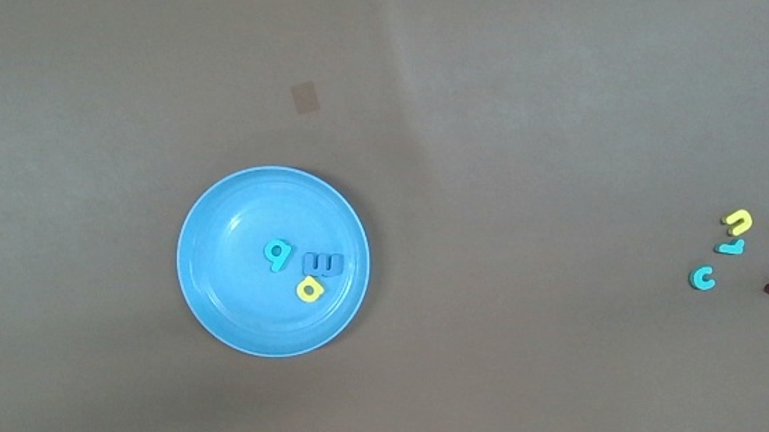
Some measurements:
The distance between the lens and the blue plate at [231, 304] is 58 cm.
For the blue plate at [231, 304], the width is 20 cm.
